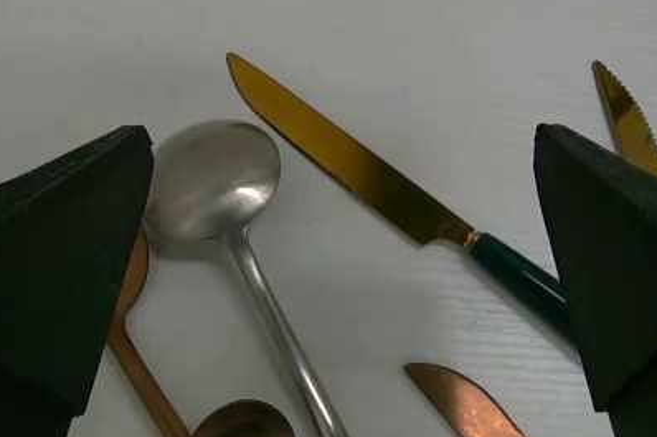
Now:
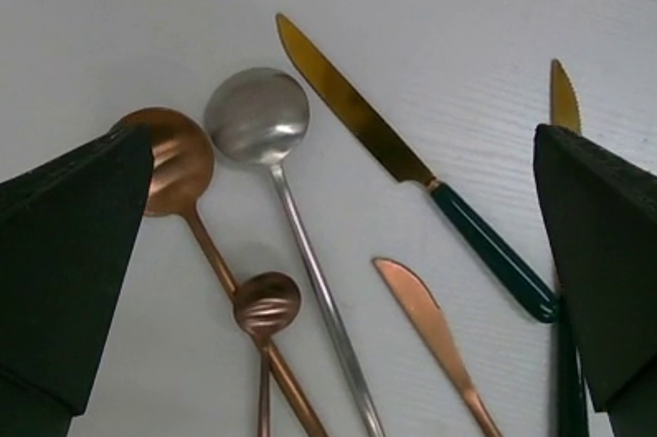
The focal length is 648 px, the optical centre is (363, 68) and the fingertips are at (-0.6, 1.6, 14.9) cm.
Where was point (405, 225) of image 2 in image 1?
[443, 308]
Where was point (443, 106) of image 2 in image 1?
[464, 136]
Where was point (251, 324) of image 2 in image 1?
out of view
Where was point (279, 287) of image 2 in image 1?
[256, 427]
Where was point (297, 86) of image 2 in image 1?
[263, 135]
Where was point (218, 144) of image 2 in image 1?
[156, 226]
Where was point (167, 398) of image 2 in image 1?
out of view
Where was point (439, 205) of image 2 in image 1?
[489, 270]
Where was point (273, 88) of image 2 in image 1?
[227, 141]
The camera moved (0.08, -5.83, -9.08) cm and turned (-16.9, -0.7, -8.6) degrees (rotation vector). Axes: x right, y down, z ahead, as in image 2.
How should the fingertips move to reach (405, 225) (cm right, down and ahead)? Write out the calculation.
In image 1: (443, 308)
Lens distortion: small
With the camera's turn undone = (443, 308) rotated by (16.9, 0.7, 8.6) degrees = (425, 117)
Shift in y = 117 - 225 = -108 px
Pixels from centre = 117 - 68 = 49 px
Depth = (focal length * move down - pixels from centre * move ahead) / shift = (648 * (-5.83) - 49 * (-9.08)) / (-108) = (-3777.84 - (-444.92)) / (-108) = -3332.92 / (-108) = 30.9 cm
Right of the camera = (x - centre x) * depth / focal length = (405 - 363) * 30.9 / 648 = 2.0 cm
Down from the camera = (y - centre y) * depth / focal length = (225 - 68) * 30.9 / 648 = 7.5 cm
Offset = (right, down, depth) - fingertips = (2.0, 7.5, 30.9) - (-0.6, 1.6, 14.9) = (2.6, 5.9, 16.0) cm
Between the fingers? no
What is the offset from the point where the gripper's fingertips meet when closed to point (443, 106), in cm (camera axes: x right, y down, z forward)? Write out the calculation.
In image 1: (464, 136)
Lens distortion: small
With the camera's turn undone = (464, 136) rotated by (16.9, 0.7, 8.6) degrees = (476, -41)
Shift in y = -41 - 106 = -147 px
Pixels from centre = -41 - 68 = -109 px
Depth = (focal length * move down - pixels from centre * move ahead) / shift = (648 * (-5.83) - (-109) * (-9.08)) / (-147) = (-3777.84 - 989.72) / (-147) = -4767.56 / (-147) = 32.4 cm
Right of the camera = (x - centre x) * depth / focal length = (443 - 363) * 32.4 / 648 = 4.0 cm
Down from the camera = (y - centre y) * depth / focal length = (106 - 68) * 32.4 / 648 = 1.9 cm
Offset = (right, down, depth) - fingertips = (4.0, 1.9, 32.4) - (-0.6, 1.6, 14.9) = (4.6, 0.3, 17.5) cm
Between the fingers? no
